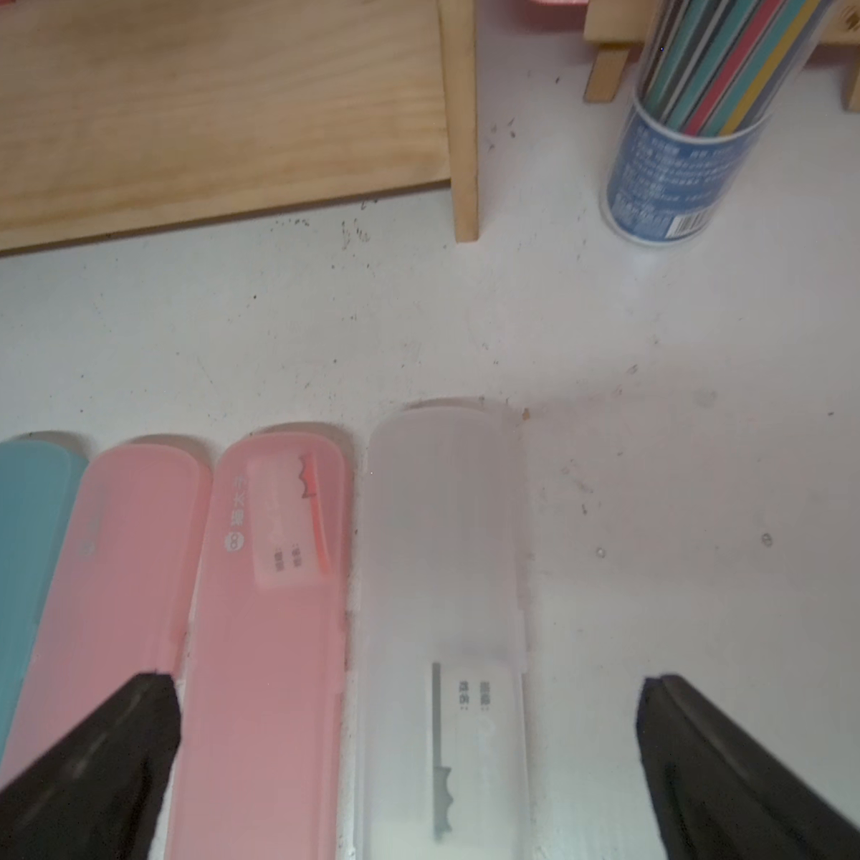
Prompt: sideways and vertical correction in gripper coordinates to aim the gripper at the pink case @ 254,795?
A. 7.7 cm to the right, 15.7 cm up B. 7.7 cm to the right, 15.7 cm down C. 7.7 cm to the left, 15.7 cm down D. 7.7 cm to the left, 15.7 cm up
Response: C. 7.7 cm to the left, 15.7 cm down

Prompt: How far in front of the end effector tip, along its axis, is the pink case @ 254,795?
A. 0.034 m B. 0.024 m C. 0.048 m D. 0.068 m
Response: D. 0.068 m

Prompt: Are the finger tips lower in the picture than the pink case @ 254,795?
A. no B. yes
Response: A. no

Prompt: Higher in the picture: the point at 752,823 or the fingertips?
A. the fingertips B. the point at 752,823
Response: A. the fingertips

